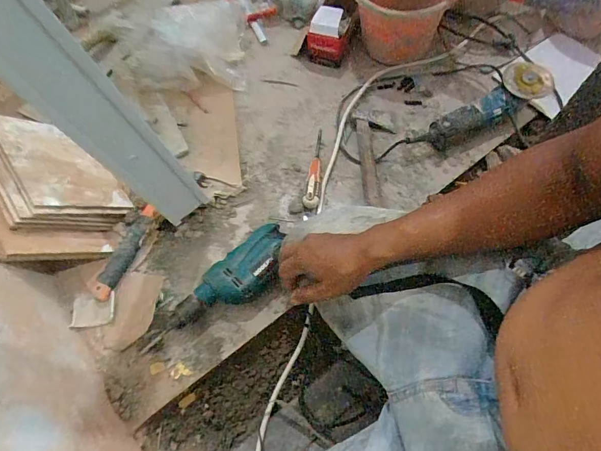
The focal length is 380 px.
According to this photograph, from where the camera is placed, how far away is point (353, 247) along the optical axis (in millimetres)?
442

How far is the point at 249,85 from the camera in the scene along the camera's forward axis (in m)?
0.908

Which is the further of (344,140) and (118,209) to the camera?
(344,140)

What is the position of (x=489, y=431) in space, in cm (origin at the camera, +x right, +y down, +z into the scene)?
(17.6, 19.3, 35.4)

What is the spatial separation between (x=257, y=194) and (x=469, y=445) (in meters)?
0.563

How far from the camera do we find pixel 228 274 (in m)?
0.655

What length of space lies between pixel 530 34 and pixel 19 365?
1.138 meters

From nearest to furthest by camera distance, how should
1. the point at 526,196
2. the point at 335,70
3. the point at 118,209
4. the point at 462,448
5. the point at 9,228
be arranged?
1. the point at 462,448
2. the point at 526,196
3. the point at 9,228
4. the point at 118,209
5. the point at 335,70

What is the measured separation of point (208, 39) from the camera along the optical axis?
976 millimetres

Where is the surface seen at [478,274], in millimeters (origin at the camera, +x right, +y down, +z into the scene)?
(197, 54, 418)

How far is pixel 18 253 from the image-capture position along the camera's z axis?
0.613 m

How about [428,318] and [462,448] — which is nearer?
[462,448]

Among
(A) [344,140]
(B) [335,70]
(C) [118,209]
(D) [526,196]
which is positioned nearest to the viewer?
(D) [526,196]

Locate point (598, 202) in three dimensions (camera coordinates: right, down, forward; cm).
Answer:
(29.2, -2.2, 36.9)

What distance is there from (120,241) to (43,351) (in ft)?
0.794

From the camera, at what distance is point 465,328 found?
0.399 m

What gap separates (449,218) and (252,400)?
0.476 metres

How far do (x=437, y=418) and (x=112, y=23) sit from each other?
89.4cm

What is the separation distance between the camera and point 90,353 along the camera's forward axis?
2.179ft

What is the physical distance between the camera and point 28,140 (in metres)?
0.709

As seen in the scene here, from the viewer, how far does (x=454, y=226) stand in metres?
0.418

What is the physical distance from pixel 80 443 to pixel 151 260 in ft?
1.025

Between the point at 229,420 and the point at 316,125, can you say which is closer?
the point at 229,420
